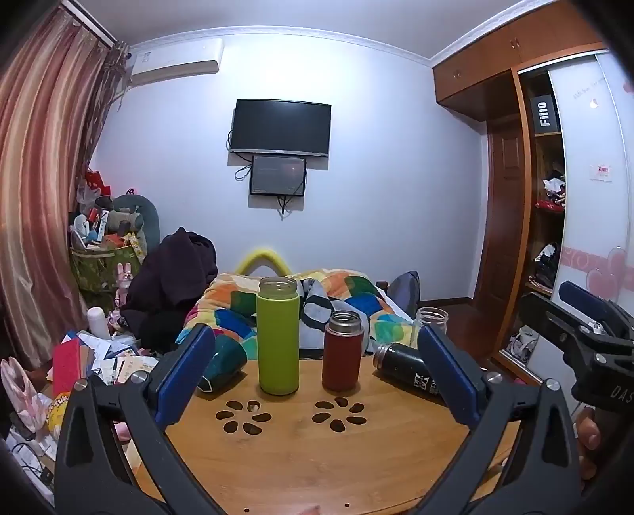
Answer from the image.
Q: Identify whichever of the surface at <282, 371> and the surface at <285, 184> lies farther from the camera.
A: The surface at <285, 184>.
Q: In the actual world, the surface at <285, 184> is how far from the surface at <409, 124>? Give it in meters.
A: 1.24 metres.
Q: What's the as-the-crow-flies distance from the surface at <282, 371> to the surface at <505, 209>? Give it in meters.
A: 2.50 metres.
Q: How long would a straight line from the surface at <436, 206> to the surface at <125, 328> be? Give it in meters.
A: 2.42 metres.
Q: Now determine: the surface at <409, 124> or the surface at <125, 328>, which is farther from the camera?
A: The surface at <409, 124>.
